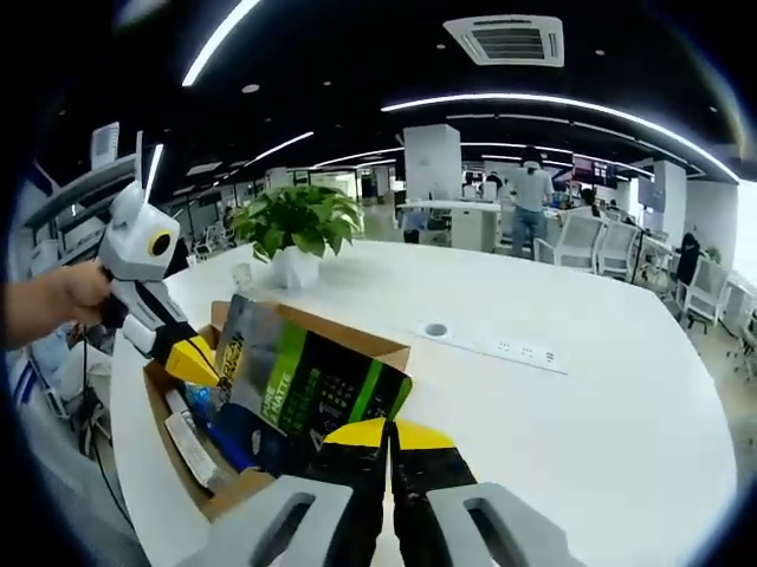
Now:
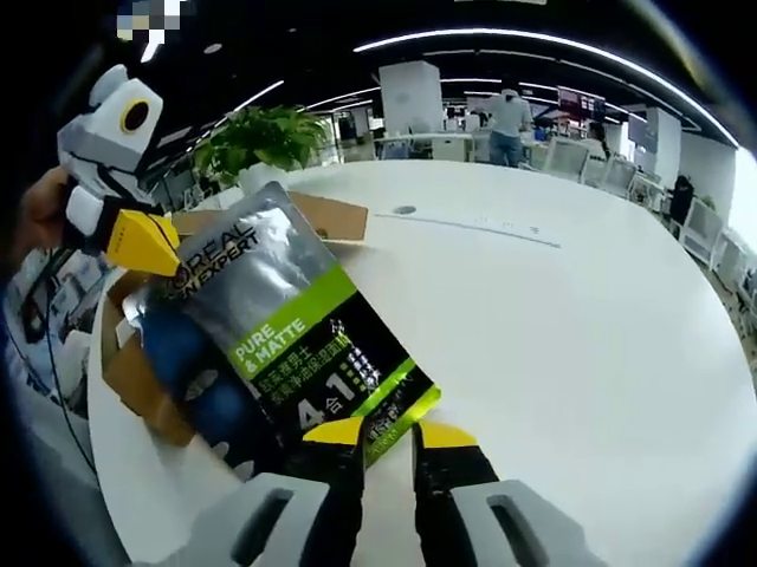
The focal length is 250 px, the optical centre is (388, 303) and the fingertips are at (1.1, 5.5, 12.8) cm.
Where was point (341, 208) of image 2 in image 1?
[385, 344]
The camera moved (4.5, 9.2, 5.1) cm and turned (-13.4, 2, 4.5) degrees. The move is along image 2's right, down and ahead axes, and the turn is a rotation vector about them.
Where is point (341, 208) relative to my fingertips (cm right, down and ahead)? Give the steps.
In image 1: (385, 344)
Lens distortion: too large to triangulate
Estimated depth ≈ 24.1 cm
Right of the camera ≈ -4.9 cm
Down from the camera ≈ -9.8 cm
Offset = (right, down, depth) − fingertips = (-4.9, -9.8, 24.1) − (1.1, 5.5, 12.8) = (-6.0, -15.3, 11.3) cm
If I closed now, would that point be between the fingertips? no
